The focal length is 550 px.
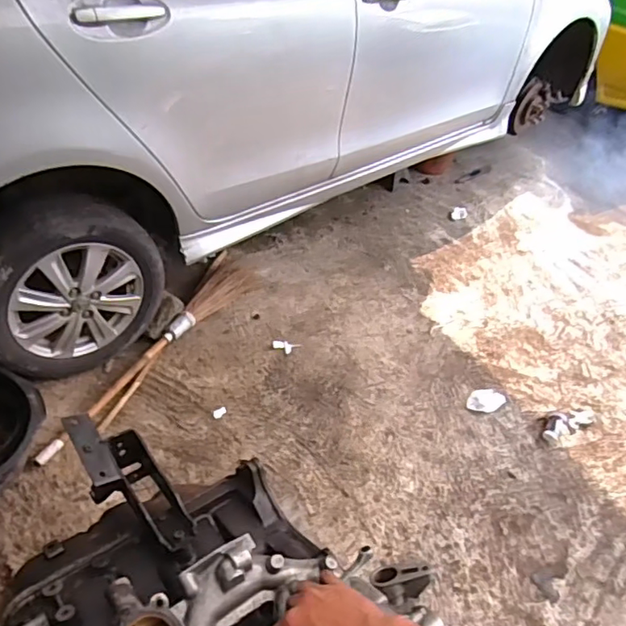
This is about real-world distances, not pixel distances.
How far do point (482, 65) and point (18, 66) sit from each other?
1.664m

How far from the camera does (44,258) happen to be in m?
1.437

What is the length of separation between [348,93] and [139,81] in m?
0.701

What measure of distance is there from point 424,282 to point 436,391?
57.0 cm

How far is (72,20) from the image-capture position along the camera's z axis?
3.951ft

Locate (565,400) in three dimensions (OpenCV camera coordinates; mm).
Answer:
(872, 304, 1889)

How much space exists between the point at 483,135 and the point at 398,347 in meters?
1.095

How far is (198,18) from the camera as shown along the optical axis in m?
1.436

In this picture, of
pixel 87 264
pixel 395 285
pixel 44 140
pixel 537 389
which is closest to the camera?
pixel 44 140

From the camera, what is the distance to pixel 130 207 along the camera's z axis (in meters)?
1.697

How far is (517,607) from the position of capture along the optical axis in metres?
1.399

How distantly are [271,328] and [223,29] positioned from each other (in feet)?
3.145

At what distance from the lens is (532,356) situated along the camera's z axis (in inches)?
80.34

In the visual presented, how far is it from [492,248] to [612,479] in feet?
3.683

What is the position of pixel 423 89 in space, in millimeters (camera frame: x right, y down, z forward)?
(400, -804, 2026)

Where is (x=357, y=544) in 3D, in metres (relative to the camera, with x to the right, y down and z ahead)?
(0.121, 0.630, 1.458)

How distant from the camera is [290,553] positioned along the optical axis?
702 millimetres

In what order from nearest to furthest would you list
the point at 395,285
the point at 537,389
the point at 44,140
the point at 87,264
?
the point at 44,140 → the point at 87,264 → the point at 537,389 → the point at 395,285

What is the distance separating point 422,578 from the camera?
2.090ft

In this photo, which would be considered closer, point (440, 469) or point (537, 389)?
point (440, 469)

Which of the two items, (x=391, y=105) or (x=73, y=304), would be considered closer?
(x=73, y=304)

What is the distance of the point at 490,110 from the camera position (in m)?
2.325

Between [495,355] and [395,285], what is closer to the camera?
[495,355]
